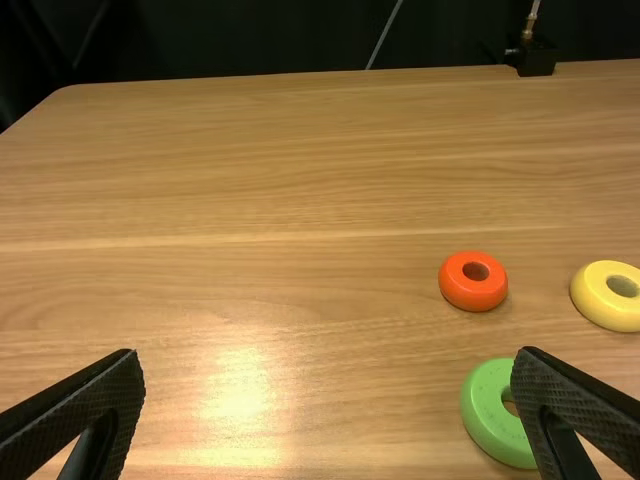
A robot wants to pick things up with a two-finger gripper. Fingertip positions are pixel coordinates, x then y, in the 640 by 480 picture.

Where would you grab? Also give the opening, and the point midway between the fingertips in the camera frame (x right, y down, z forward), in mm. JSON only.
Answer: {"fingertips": [[422, 272], [521, 305]], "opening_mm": 65, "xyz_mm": [98, 34, 260]}

